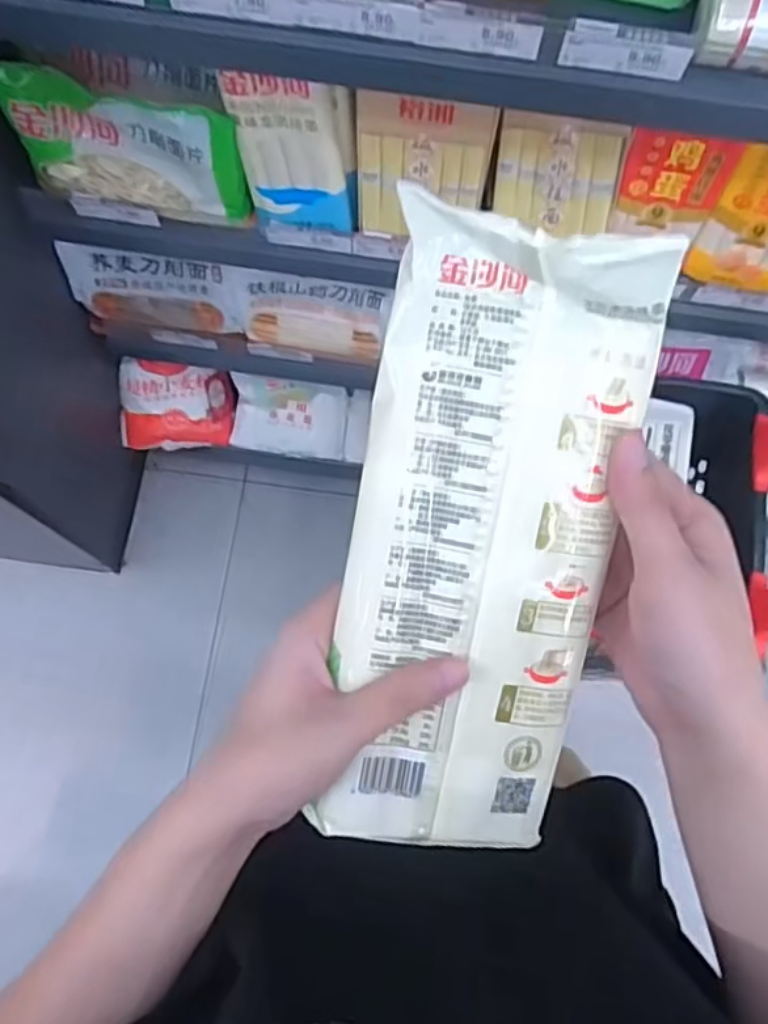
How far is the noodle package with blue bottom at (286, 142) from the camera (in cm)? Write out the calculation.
Edge pixels: (286, 77), (286, 225)
Physical span ≈ 15.8 cm
Apparent span = 225 - 77 = 148 px
Focal length ≈ 760 px
Distance from the camera = focal length × physical span / apparent span = 760 × 15.8 / 148 = 81.1 cm
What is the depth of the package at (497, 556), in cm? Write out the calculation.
Edge pixels: (539, 231), (418, 843)
Physical span ≈ 27.2 cm
Apparent span = √((539 - 418)² + (843 - 231)²) = 624 px
Distance from the camera = focal length × physical span / apparent span = 760 × 27.2 / 624 = 33.1 cm
